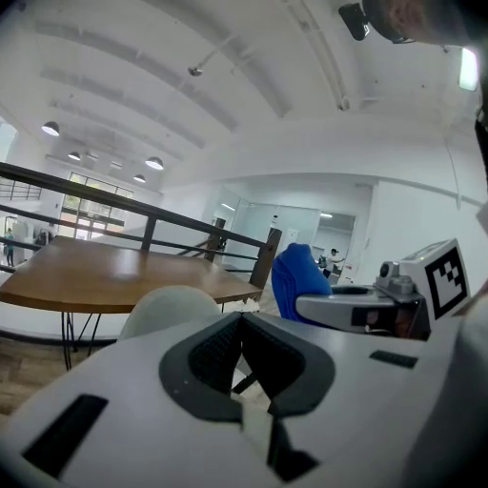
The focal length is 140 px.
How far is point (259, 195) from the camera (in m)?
4.456
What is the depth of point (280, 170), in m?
2.065
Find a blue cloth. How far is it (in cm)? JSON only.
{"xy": [296, 274], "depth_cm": 14.8}
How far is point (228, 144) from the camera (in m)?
3.188
